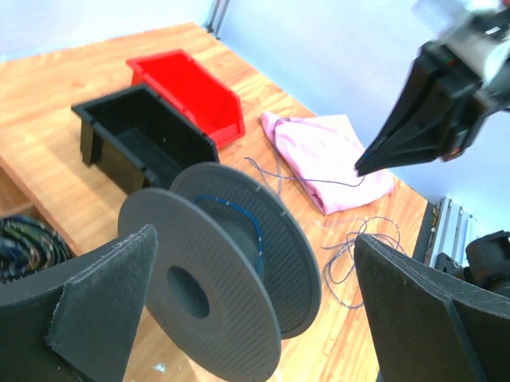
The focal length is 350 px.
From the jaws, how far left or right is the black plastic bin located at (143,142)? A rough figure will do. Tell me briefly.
My estimate is 7 in to the left.
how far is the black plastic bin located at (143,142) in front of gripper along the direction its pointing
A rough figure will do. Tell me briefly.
About 12 in, forward only.
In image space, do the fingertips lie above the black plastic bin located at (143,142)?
No.
